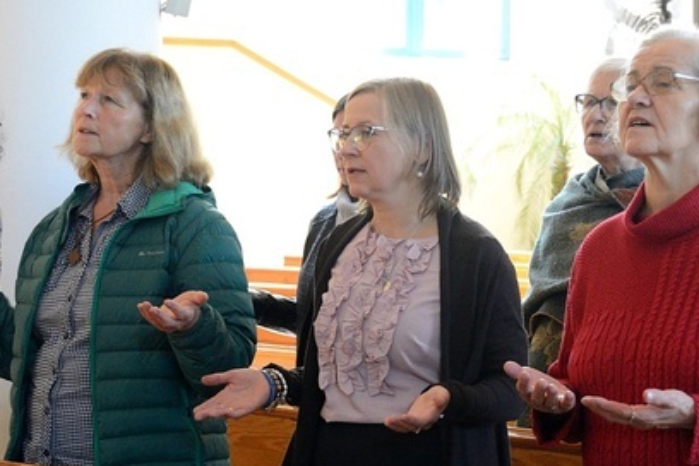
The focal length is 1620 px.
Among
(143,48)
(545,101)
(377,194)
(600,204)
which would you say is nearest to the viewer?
(377,194)

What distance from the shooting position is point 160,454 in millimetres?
3014

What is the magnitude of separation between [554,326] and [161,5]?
152 cm

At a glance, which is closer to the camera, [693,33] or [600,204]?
[693,33]

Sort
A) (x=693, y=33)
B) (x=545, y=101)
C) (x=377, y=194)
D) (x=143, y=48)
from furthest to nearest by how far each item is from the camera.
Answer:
1. (x=545, y=101)
2. (x=143, y=48)
3. (x=377, y=194)
4. (x=693, y=33)

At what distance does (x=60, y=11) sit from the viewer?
4267mm

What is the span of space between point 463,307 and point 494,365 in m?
0.11

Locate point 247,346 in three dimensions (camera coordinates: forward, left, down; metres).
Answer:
(3.05, 0.19, 0.21)

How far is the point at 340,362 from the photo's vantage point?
108 inches

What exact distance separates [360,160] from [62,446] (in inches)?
31.1

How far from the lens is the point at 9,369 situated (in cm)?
329

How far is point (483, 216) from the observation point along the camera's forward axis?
35.6 ft

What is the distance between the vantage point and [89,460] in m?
3.02

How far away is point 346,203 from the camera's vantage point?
3973 millimetres

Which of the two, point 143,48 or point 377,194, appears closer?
point 377,194

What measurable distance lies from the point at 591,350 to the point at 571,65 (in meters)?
8.78

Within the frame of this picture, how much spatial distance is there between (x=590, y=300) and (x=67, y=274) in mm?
1139

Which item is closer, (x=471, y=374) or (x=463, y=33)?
(x=471, y=374)

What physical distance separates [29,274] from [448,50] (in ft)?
27.6

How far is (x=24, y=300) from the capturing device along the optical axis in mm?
3120

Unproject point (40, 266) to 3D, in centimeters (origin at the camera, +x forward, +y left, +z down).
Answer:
(313, 59, 6)

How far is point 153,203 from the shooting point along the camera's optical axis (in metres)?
3.07

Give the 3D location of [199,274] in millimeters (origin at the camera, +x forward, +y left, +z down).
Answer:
(3015, 276, 77)
